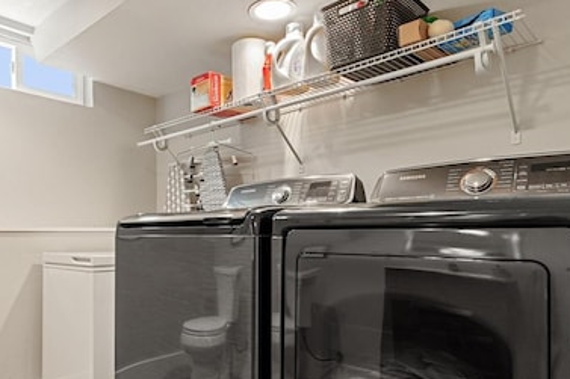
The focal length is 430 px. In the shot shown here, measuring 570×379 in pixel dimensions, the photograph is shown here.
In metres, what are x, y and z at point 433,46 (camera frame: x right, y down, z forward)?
(0.47, -0.46, 1.57)

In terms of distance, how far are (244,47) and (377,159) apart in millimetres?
805

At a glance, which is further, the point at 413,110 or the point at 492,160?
the point at 413,110

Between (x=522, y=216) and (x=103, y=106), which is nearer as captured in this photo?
(x=522, y=216)

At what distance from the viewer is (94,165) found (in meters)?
2.64

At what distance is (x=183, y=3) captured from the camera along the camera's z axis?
6.08 ft

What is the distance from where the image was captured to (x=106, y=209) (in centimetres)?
268

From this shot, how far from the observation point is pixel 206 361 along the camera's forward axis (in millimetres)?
1241

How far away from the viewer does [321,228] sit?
108 cm

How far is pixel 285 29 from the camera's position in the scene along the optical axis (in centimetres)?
214

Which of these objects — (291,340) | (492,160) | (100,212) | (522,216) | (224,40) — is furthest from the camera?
(100,212)

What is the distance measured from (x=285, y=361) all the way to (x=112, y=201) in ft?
6.63

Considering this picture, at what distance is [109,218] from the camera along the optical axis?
2.70 metres

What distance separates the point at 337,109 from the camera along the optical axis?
2.07 m

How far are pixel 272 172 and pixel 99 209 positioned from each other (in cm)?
120

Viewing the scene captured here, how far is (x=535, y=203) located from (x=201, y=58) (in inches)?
77.4

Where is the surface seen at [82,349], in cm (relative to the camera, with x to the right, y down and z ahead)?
(-94, 74, 182)

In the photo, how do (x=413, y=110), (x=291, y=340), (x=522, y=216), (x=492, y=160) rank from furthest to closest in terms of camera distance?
(x=413, y=110) → (x=492, y=160) → (x=291, y=340) → (x=522, y=216)

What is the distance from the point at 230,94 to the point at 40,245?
1.34 m

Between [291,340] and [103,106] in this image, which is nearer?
[291,340]

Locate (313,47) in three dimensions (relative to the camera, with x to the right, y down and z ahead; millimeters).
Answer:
(101, -571, 1870)

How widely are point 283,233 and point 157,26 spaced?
1.37m

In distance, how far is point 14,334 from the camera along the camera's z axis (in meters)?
2.06
